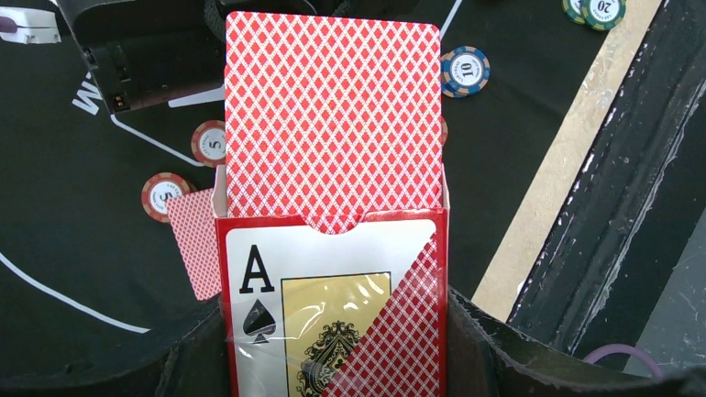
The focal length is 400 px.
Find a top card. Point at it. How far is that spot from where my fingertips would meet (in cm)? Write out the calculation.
Where the fingertips would meet: pixel (343, 288), depth ~ 14.8 cm
Top card: pixel (335, 148), depth ~ 11.3 cm
Ahead = object depth - fingertip depth = 11.3 - 14.8 = -3.5 cm
Right of the fingertips ~ -0.1 cm
Down from the fingertips ~ -4.6 cm
Distance = sqrt(ahead**2 + right**2 + down**2) = sqrt((-3.5)**2 + (-0.1)**2 + (-4.6)**2) = 5.8 cm
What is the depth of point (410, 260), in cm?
11.3
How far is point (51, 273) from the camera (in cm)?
32.8
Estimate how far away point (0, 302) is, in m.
0.327
